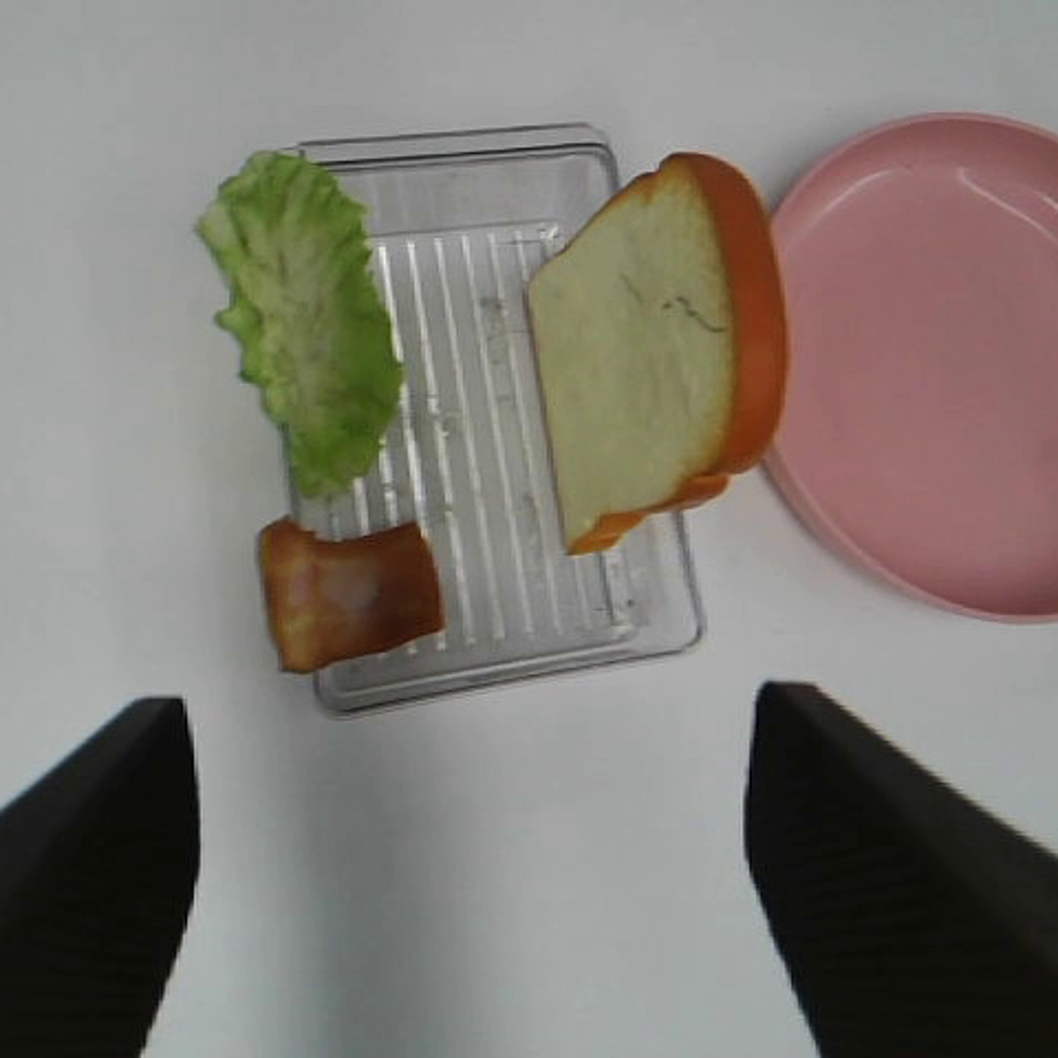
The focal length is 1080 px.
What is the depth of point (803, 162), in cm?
47.0
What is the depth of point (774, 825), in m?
0.112
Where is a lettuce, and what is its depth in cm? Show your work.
Pixel: (281, 230)
Opposite edges: (261, 152), (343, 488)
Size in pixels = sqrt((343 - 261)^2 + (488 - 152)^2) = 346 px
Physical size ≈ 11.9 cm
Depth = focal length * physical size / size in pixels = 1080 * 11.9 / 346 = 37.1 cm
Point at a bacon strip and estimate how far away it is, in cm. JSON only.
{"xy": [360, 596], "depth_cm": 39.0}
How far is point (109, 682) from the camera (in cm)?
37.7
